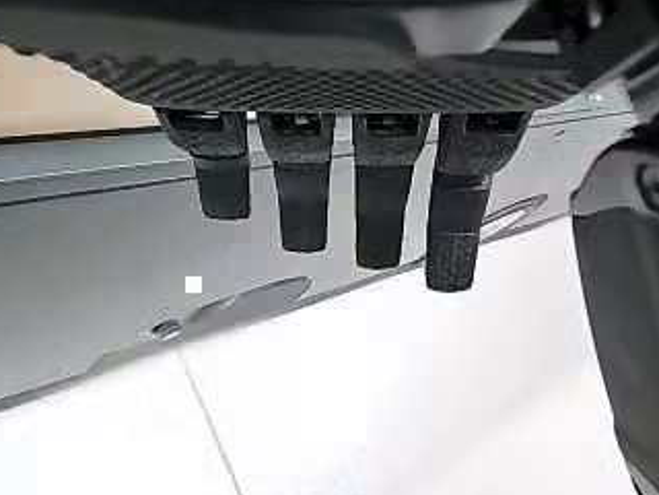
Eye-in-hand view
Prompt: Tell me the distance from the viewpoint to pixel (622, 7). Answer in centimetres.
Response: 5.9 centimetres

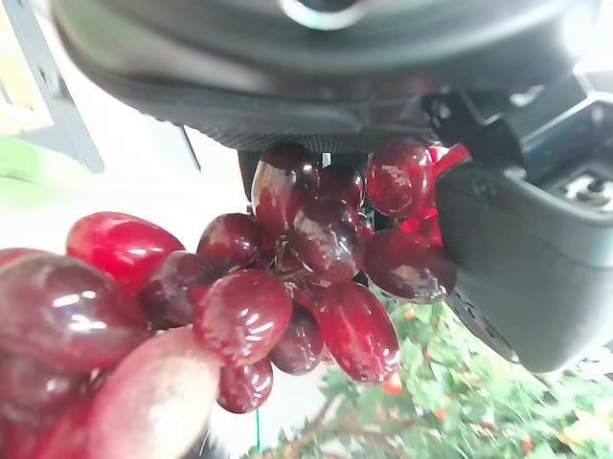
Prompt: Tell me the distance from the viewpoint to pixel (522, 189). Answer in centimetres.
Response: 4.4 centimetres

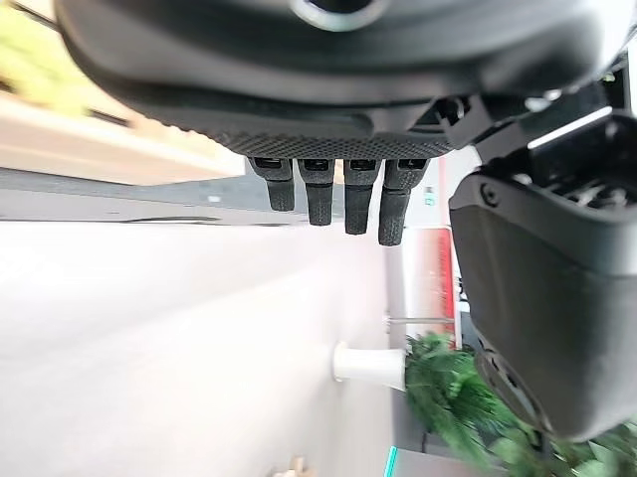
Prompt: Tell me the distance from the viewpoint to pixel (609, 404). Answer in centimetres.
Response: 6.1 centimetres

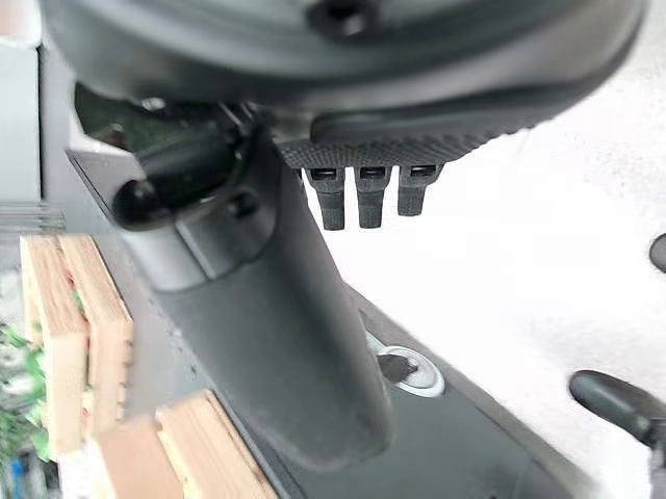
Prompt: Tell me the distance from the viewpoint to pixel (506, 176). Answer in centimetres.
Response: 54.7 centimetres

